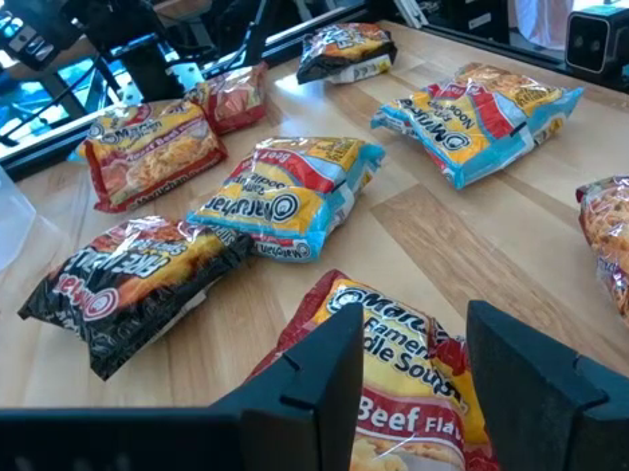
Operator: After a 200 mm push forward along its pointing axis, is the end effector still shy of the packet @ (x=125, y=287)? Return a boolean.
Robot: False
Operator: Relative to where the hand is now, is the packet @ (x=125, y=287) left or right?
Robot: Left.
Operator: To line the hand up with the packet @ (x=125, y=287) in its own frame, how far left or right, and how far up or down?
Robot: Left: 162 mm, down: 59 mm.
